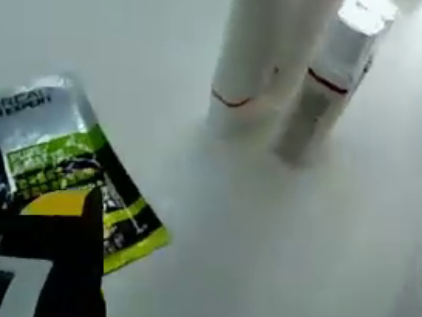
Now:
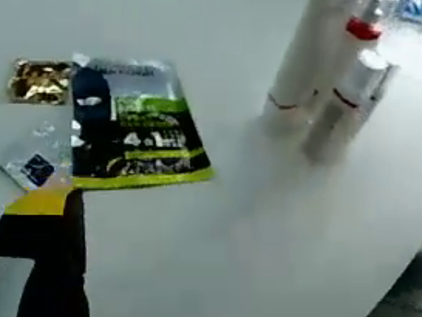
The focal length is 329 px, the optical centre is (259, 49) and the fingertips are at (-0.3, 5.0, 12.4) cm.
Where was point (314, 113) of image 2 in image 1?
[284, 102]
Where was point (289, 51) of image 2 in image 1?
[232, 24]
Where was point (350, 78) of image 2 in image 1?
[326, 46]
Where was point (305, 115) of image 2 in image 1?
[268, 102]
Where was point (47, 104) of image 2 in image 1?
out of view
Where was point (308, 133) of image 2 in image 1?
[280, 132]
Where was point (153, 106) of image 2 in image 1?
[59, 151]
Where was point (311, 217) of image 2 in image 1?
[304, 241]
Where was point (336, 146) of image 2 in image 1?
[320, 138]
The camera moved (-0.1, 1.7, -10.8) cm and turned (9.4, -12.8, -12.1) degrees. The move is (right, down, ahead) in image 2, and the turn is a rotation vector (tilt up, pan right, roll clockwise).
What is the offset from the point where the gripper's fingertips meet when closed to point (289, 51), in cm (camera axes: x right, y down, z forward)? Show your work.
Match in image 1: (232, 24)
Lens distortion: small
With the camera's turn undone = (232, 24) rotated by (-9.4, 12.8, 12.1) degrees = (306, 81)
Parallax in y = 81 - 51 = 30 px
Pixels from centre = 81 - 49 = 32 px
Depth = (focal length * move down - pixels from centre * move ahead) / parallax = (329 * 1.7 - 32 * (-10.8)) / 30 = (559.3 - (-345.6)) / 30 = 904.9 / 30 = 30.2 cm
Right of the camera = (x - centre x) * depth / focal length = (289 - 259) * 30.2 / 329 = 2.8 cm
Down from the camera = (y - centre y) * depth / focal length = (51 - 49) * 30.2 / 329 = 0.2 cm
Offset = (right, down, depth) - fingertips = (2.8, 0.2, 30.2) - (-0.3, 5.0, 12.4) = (3.1, -4.8, 17.8) cm
Between the fingers? no
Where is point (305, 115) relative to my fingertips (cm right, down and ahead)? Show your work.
Match in image 1: (268, 102)
Lens distortion: small
With the camera's turn undone = (268, 102) rotated by (-9.4, 12.8, 12.1) degrees = (327, 170)
Parallax in y = 170 - 115 = 55 px
Pixels from centre = 170 - 49 = 121 px
Depth = (focal length * move down - pixels from centre * move ahead) / parallax = (329 * 1.7 - 121 * (-10.8)) / 55 = (559.3 - (-1306.8)) / 55 = 1866.1 / 55 = 33.9 cm
Right of the camera = (x - centre x) * depth / focal length = (305 - 259) * 33.9 / 329 = 4.7 cm
Down from the camera = (y - centre y) * depth / focal length = (115 - 49) * 33.9 / 329 = 6.8 cm
Offset = (right, down, depth) - fingertips = (4.7, 6.8, 33.9) - (-0.3, 5.0, 12.4) = (5.0, 1.8, 21.5) cm
Between the fingers? no
